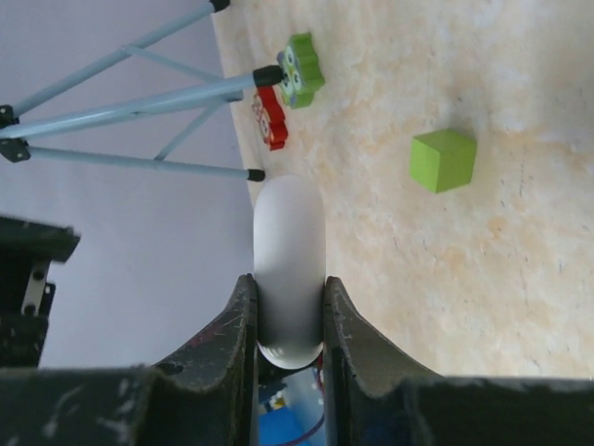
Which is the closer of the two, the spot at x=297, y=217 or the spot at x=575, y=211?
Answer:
spot at x=297, y=217
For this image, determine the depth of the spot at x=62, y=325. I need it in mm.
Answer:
773
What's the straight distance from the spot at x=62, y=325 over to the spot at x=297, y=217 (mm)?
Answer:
789
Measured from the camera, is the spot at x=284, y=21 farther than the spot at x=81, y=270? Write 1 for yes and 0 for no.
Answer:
0
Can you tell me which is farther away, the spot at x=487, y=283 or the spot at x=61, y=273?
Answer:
spot at x=61, y=273
